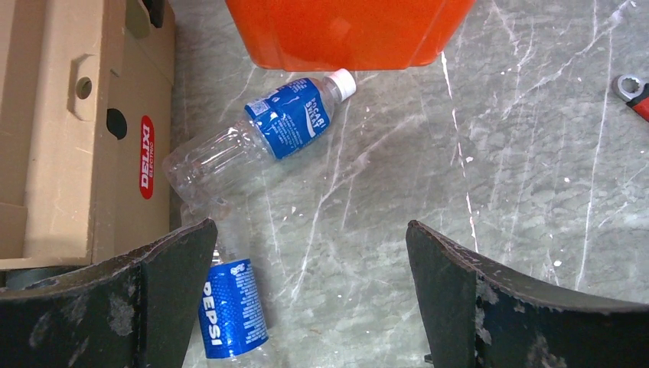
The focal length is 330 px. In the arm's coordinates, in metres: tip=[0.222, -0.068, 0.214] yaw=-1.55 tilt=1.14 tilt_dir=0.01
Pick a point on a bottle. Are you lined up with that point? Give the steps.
Bottle: at (222, 157)
Going straight down, the gripper lands at: (311, 252)
Error right in the image ≈ -0.085 m
Error up in the image ≈ 0.083 m
Image right, in the arm's axes = (cos(yaw), sin(yaw)) = (cos(-1.55), sin(-1.55)) = (0.021, -1.000)
Image up, in the arm's axes = (-sin(yaw), cos(yaw)) = (1.000, 0.021)
Move = error right * image right + error up * image up = -0.085 * (0.021, -1.000) + 0.083 * (1.000, 0.021) = (0.081, 0.087) m
Target = tip + move = (0.222, -0.068) + (0.081, 0.087) = (0.303, 0.019) m
Distance to move = sqrt(0.081^2 + 0.087^2) = 0.119 m
Lined up (within 0.02 m)? 0.119 >= 0.02, so no
